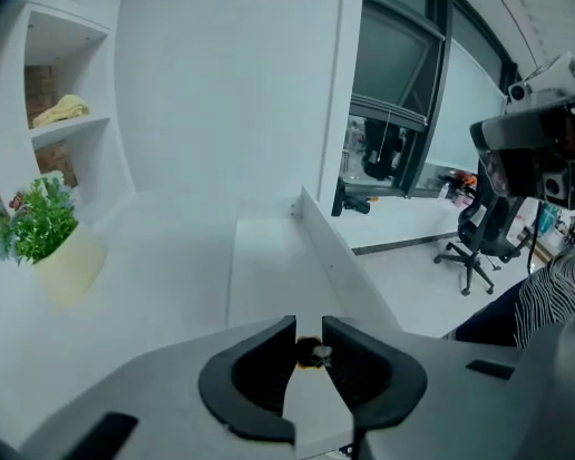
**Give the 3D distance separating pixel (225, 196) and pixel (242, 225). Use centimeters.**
10.6 centimeters

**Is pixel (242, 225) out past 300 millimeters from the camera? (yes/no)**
yes

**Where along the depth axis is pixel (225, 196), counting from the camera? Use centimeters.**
51.9 centimeters

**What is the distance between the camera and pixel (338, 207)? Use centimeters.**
101.8 centimeters

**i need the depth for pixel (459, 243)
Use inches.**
52.0 inches

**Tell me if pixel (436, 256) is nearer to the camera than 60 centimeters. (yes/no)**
no

